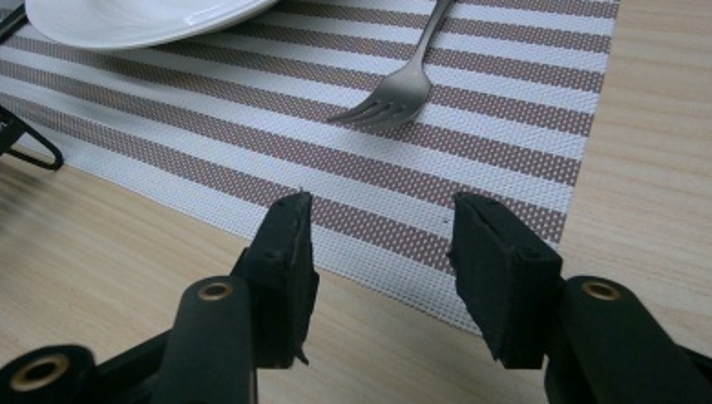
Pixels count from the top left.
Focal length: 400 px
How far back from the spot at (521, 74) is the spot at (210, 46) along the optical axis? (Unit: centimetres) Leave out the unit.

5.2

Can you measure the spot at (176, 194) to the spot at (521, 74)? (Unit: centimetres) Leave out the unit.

15.5

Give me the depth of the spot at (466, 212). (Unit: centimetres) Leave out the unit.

9.2

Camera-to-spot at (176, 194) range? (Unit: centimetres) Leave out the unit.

16.9

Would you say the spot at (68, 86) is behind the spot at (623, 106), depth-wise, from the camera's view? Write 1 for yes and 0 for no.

1

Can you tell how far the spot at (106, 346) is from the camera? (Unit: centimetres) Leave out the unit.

13.9

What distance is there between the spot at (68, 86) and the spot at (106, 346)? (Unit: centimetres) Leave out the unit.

16.7

